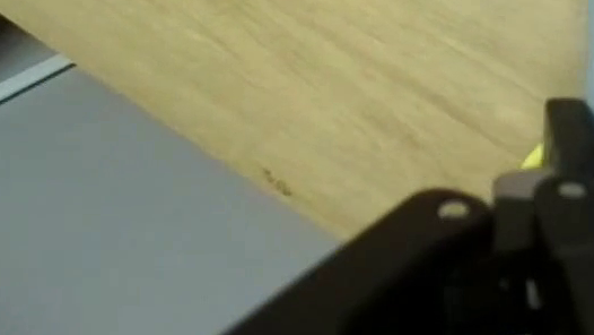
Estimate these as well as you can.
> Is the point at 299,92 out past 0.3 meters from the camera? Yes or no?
yes
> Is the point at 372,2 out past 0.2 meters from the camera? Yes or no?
yes
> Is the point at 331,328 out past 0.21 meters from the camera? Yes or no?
no
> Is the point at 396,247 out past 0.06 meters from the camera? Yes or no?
yes
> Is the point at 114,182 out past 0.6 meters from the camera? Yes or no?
yes
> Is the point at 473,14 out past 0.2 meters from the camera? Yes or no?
yes
